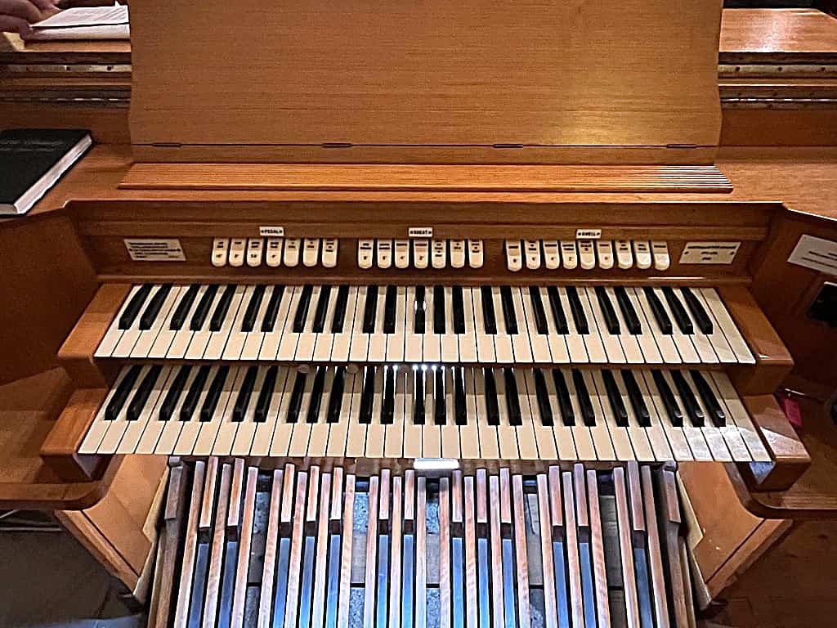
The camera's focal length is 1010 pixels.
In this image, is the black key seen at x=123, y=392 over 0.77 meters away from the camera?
yep
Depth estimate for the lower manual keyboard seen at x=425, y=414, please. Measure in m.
1.32 meters
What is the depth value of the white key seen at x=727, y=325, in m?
1.33 meters
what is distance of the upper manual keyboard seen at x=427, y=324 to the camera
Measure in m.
1.33 meters
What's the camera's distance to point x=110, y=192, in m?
1.33 meters
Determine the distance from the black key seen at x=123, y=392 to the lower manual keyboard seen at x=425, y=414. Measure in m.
0.40 meters
